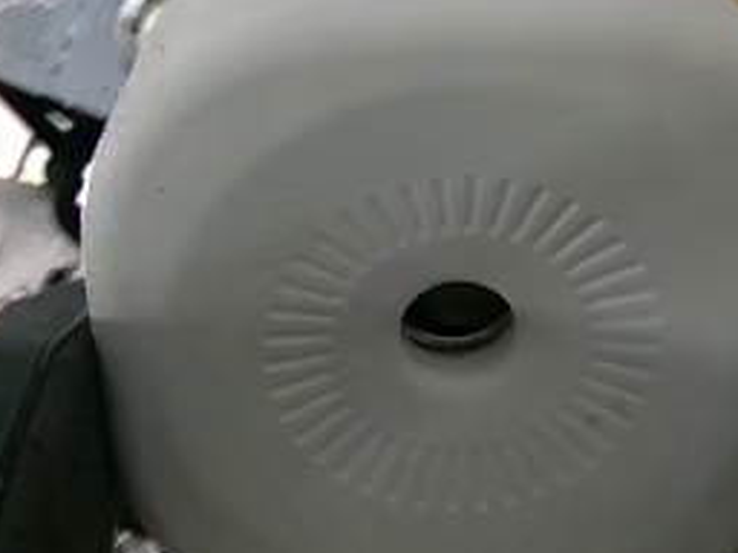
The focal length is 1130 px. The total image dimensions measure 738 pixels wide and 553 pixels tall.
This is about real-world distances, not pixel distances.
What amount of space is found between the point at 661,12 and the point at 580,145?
1.1cm

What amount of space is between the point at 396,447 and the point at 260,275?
0.061ft

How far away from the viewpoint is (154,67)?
0.261 ft

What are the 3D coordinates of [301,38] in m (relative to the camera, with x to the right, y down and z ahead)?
(-0.005, -0.016, 0.075)

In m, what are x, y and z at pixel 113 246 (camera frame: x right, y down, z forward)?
(-0.018, -0.002, 0.081)

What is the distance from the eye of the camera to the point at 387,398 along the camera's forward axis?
8.8 centimetres

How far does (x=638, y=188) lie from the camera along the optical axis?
0.255 ft

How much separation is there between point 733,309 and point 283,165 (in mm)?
34

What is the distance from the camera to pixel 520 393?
88mm

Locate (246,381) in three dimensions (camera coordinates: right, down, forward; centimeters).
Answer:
(-0.9, 0.8, 8.6)

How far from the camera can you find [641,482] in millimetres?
90

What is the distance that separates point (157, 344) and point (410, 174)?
0.023m

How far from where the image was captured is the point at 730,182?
78 mm

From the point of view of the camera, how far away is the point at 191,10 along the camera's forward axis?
0.265ft

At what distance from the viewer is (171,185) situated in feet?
0.257

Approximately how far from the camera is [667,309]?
0.272 feet

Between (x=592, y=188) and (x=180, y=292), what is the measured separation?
0.099 feet
